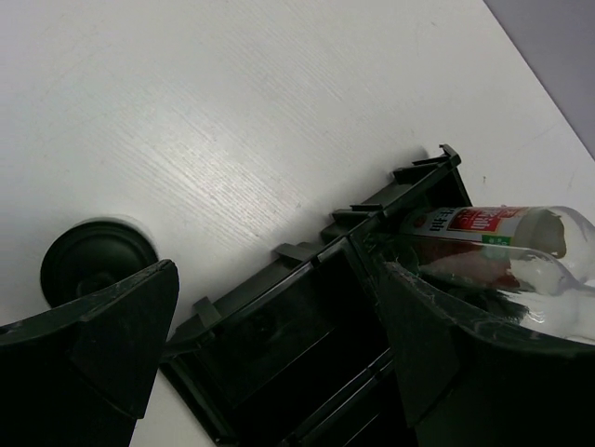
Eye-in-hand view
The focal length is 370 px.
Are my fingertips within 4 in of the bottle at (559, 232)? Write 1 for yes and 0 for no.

0

